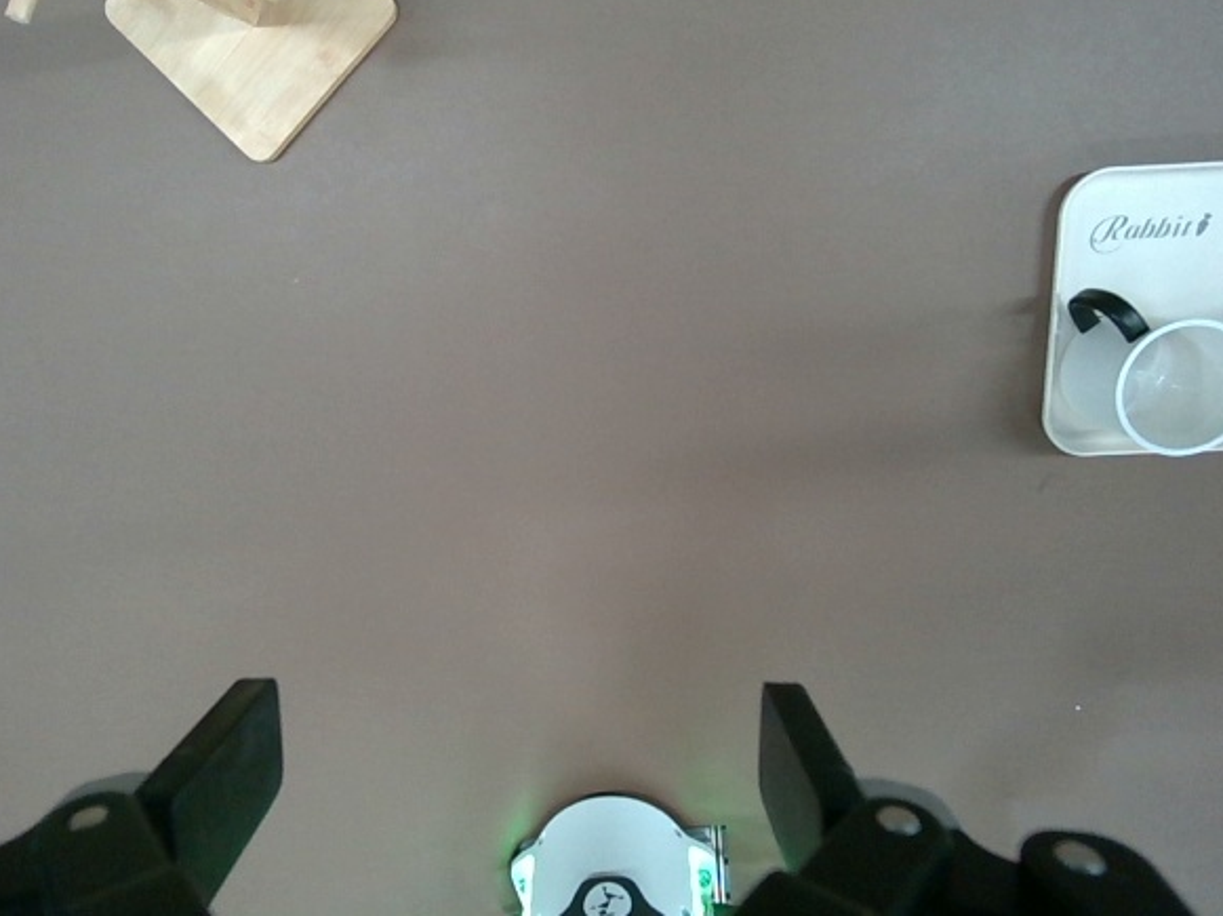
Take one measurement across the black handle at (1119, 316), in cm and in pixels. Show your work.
True span ~ 5.4 cm
Opposite edges: (1071, 306), (1147, 323)
Span in pixels = sqrt((1147 - 1071)**2 + (323 - 306)**2) = 78 px
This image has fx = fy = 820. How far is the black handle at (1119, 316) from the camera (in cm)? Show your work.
Distance = focal length * true span / span in pixels = 820 * 5.4 / 78 = 56.8 cm
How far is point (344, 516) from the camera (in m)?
0.69
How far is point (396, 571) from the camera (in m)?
0.70
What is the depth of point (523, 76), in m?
0.61
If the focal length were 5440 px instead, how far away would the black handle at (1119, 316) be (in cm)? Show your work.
Distance = focal length * true span / span in pixels = 5440 * 5.4 / 78 = 376.6 cm
